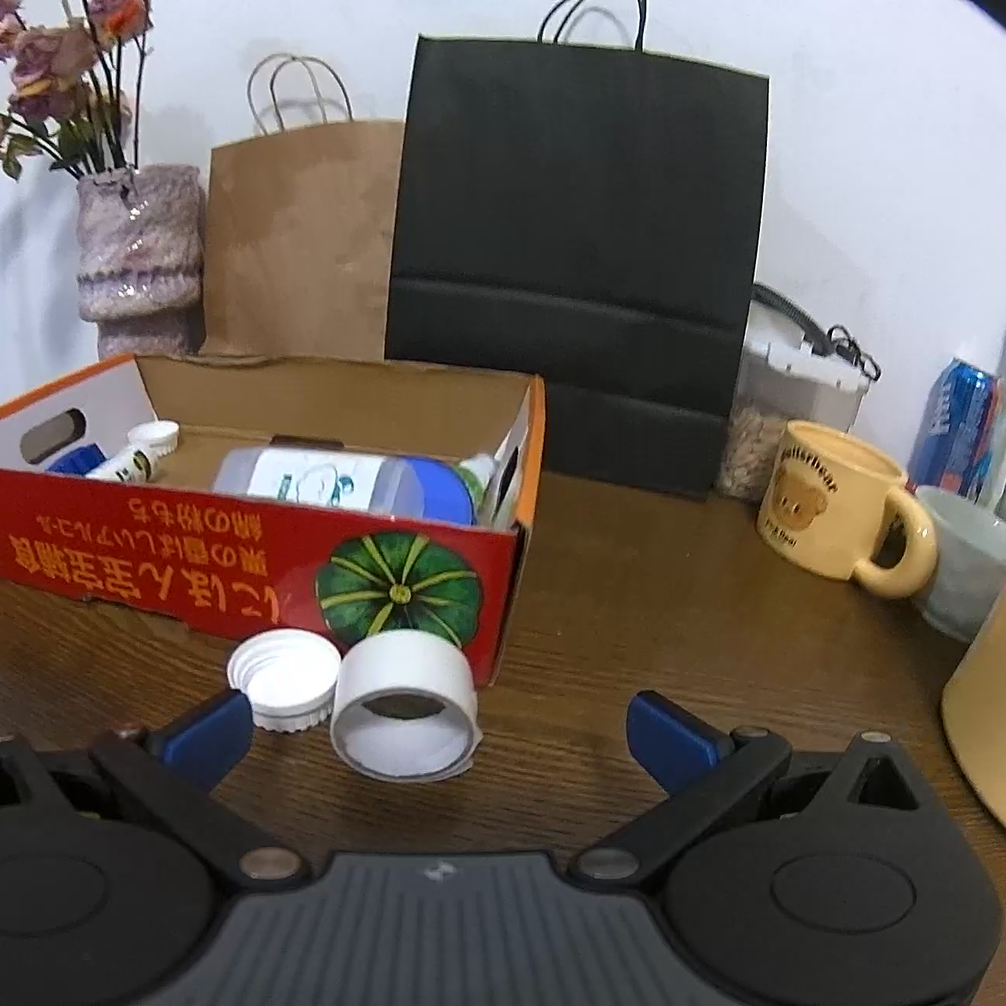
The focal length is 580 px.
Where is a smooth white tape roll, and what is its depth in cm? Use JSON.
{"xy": [399, 675], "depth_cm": 14.7}
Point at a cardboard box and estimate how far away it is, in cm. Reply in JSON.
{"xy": [236, 567], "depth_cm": 20.8}
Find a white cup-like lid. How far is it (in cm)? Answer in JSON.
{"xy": [283, 672], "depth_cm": 19.9}
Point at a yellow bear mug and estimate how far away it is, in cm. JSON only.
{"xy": [833, 501], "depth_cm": 29.7}
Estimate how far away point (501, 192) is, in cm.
33.9
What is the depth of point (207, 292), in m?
0.49
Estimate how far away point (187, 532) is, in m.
0.20
